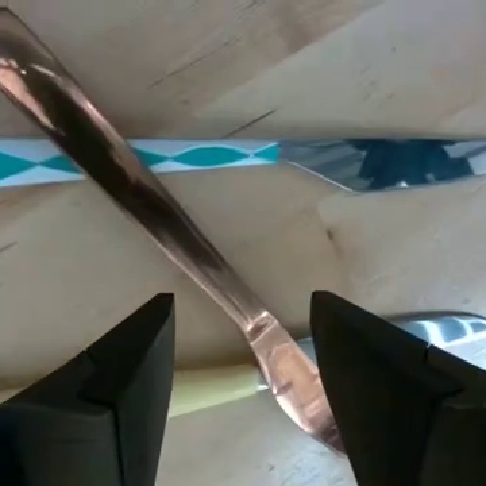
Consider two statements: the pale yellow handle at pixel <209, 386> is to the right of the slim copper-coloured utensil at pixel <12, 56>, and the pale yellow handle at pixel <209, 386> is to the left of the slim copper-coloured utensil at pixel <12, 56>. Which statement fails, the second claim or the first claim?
the second claim
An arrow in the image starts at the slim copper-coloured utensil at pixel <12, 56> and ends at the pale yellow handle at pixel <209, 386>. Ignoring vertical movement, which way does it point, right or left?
right
